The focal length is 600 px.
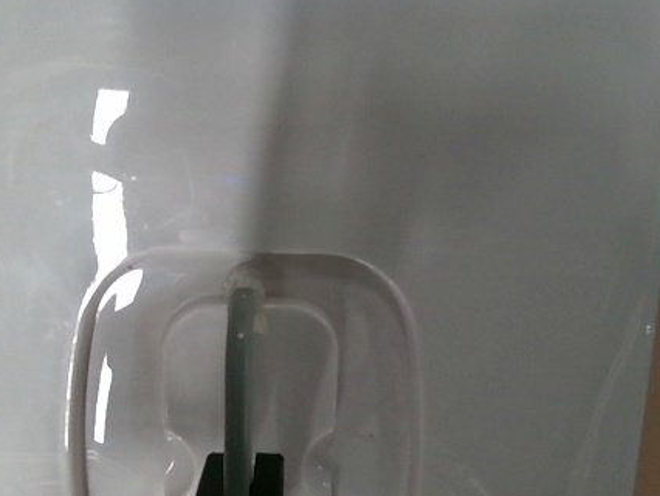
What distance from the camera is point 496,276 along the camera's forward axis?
204mm

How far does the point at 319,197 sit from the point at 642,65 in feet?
0.361

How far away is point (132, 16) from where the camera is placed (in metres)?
0.176

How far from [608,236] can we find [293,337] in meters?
0.111

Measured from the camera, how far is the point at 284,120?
0.608 ft

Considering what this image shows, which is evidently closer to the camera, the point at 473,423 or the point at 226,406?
the point at 226,406

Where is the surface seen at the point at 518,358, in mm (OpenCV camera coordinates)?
(64, 38, 210)

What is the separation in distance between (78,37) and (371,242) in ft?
0.361

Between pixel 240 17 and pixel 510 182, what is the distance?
0.323 feet

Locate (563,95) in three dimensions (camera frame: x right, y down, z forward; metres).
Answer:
(0.073, -0.048, 0.195)

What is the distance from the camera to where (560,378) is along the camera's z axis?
0.215 metres

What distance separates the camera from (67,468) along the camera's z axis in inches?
7.79

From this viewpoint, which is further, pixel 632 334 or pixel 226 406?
pixel 632 334

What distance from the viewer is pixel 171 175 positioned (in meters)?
0.186

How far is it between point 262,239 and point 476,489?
0.117 m

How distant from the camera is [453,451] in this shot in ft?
0.693

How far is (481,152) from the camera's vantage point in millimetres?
195

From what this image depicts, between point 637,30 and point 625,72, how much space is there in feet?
0.042

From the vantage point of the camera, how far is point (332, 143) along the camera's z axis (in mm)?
188

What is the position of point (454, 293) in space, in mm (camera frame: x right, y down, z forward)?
(41, 15, 203)
